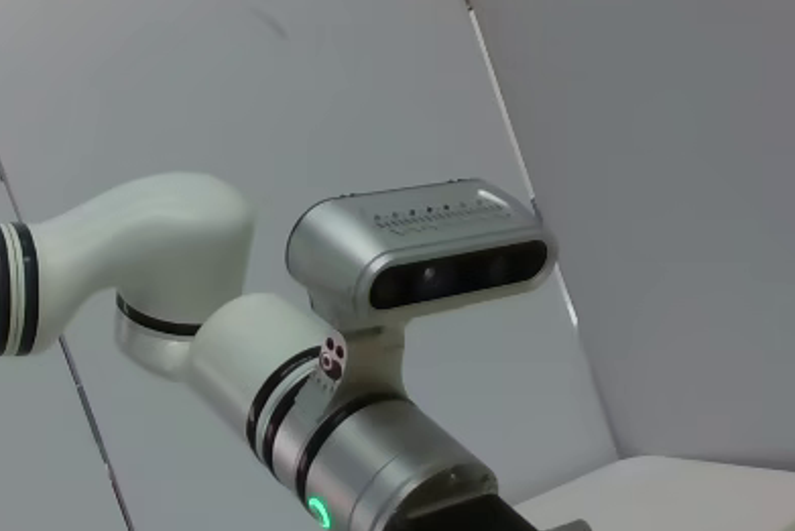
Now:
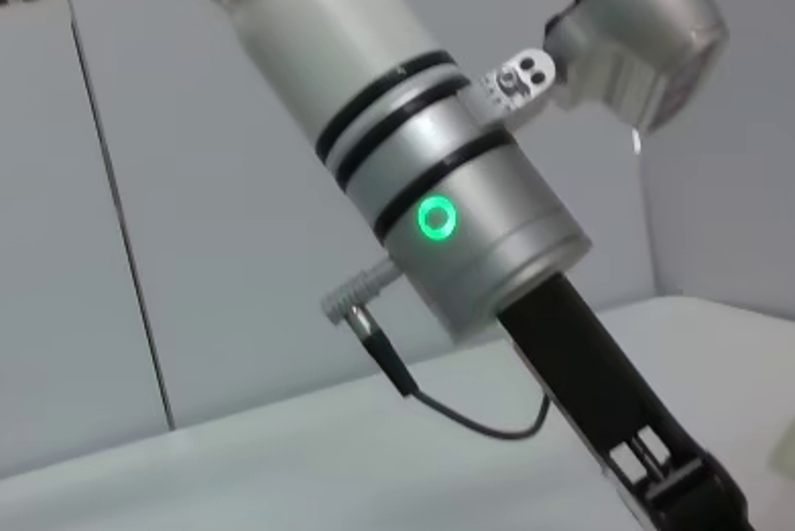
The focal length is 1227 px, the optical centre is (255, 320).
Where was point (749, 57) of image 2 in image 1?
[657, 233]
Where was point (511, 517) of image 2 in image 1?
out of view
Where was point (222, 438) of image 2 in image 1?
out of view
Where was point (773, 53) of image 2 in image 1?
[678, 227]
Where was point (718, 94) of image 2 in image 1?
[637, 268]
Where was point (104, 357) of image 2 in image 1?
out of view
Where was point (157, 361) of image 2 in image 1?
out of view
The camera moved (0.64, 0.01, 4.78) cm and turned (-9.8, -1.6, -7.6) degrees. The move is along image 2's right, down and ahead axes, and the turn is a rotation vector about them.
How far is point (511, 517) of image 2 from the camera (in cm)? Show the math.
In image 1: out of view, so can't triangulate
Estimated depth ≈ 63.7 cm
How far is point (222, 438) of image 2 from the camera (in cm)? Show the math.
In image 1: out of view, so can't triangulate
Estimated depth ≈ 86.6 cm
